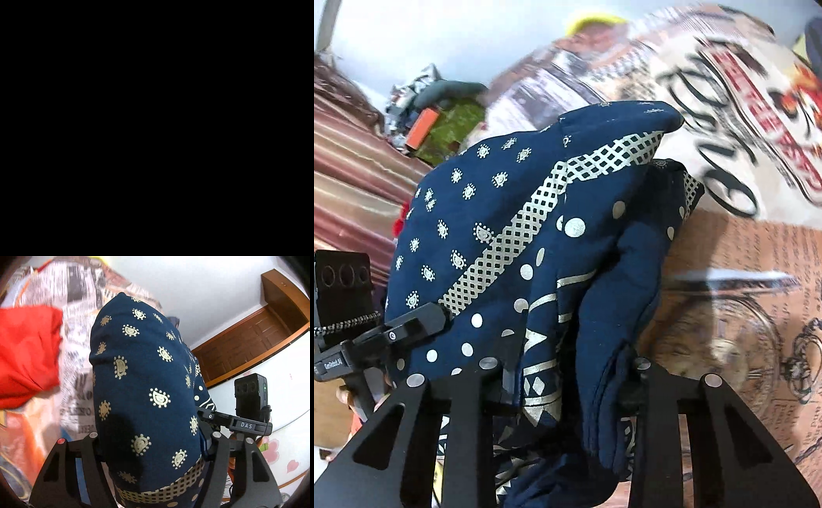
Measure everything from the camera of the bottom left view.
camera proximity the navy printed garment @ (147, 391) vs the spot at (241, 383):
The navy printed garment @ (147, 391)
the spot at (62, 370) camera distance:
19.1 cm
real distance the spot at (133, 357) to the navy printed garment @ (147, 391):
2.6 cm
